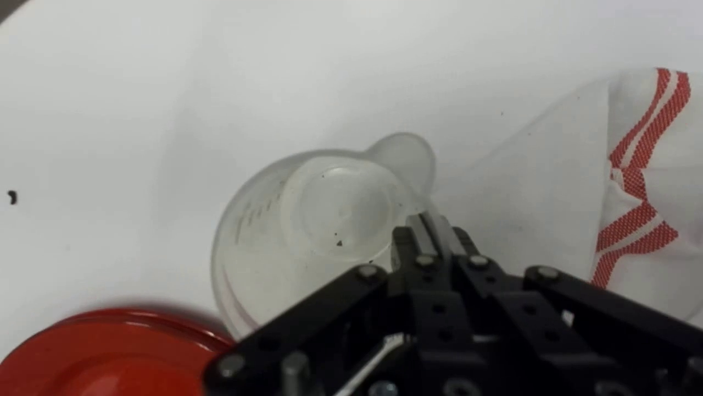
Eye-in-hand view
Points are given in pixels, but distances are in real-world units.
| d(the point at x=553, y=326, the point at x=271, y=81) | 20.2 cm |
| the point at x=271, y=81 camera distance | 24.1 cm |
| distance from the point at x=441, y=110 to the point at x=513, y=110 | 4.1 cm |
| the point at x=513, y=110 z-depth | 23.4 cm |
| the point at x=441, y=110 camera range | 23.6 cm |
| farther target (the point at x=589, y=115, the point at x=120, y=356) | the point at x=120, y=356 |
